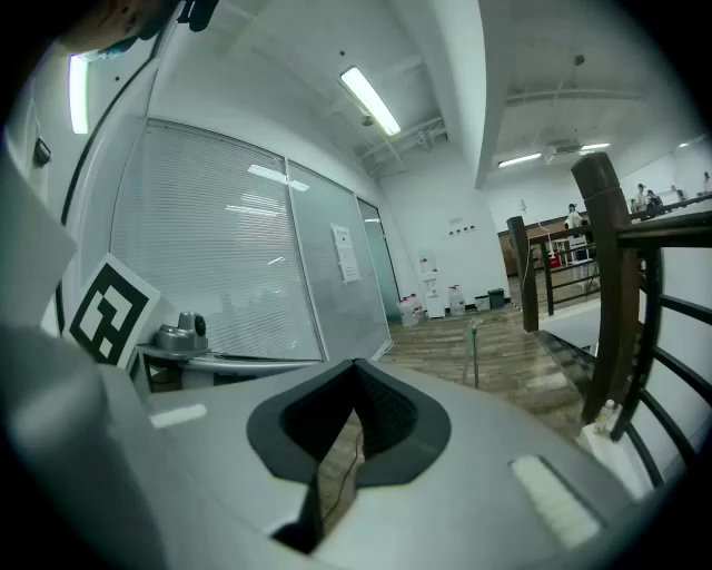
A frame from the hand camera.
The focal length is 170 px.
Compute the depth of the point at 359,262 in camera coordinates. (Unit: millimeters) 2211 mm
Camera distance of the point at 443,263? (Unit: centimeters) 304.2 cm
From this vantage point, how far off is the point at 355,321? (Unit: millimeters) 1874 mm
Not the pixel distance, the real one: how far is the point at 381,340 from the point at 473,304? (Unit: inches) 78.8 in
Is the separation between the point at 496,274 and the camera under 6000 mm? yes
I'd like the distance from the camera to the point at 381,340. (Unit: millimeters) 2266 mm
